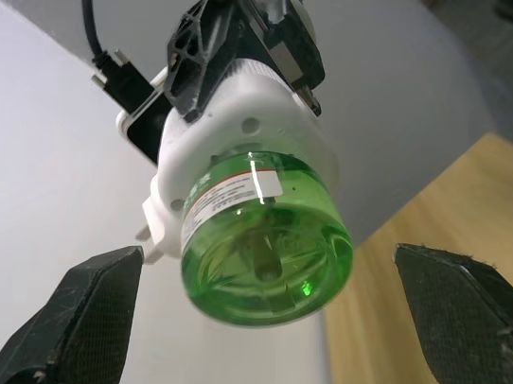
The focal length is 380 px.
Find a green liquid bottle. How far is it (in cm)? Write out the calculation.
Pixel: (263, 265)
Edge pixels: (267, 152), (267, 324)
Span in the image = 324 - 152 = 172 px
True span ≈ 5.1 cm
Depth = focal length × true span / span in the image = 380 × 5.1 / 172 = 11.3 cm
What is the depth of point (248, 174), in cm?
10.1
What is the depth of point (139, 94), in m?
0.187
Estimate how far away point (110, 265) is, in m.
0.080
